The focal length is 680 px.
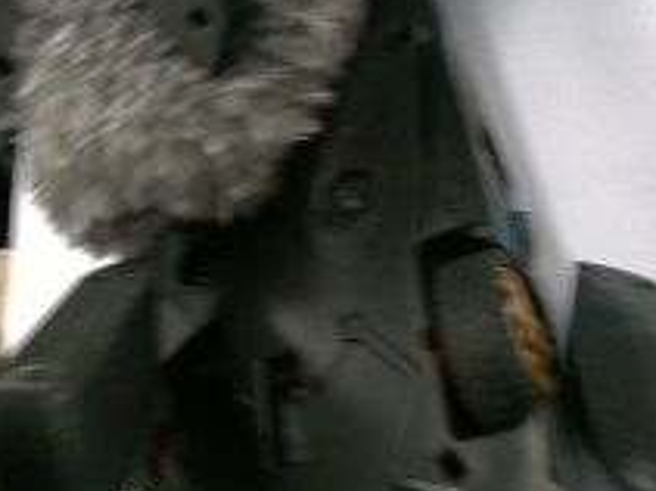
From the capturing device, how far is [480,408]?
73 mm

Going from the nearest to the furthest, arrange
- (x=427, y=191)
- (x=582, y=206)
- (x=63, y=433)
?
(x=63, y=433)
(x=427, y=191)
(x=582, y=206)

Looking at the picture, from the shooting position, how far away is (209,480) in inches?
3.24

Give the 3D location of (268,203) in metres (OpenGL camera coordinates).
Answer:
(-0.008, 0.006, -0.090)

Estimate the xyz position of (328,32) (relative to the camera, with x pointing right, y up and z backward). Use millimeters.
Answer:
(0, 31, -98)

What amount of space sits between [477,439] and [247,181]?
40 millimetres

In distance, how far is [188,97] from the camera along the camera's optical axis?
0.295ft

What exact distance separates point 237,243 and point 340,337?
0.02 meters

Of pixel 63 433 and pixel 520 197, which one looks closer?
pixel 63 433

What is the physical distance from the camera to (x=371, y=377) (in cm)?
7.8

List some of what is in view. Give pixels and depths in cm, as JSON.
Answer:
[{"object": "sock", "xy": [166, 85], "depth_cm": 8.9}]

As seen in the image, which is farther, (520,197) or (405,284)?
(520,197)

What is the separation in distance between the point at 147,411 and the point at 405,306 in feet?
0.11

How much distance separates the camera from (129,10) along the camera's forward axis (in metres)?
0.09

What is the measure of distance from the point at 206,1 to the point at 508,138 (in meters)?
0.07

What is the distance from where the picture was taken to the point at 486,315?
75 millimetres

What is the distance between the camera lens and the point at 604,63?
0.13 m

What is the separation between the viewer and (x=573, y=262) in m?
0.12
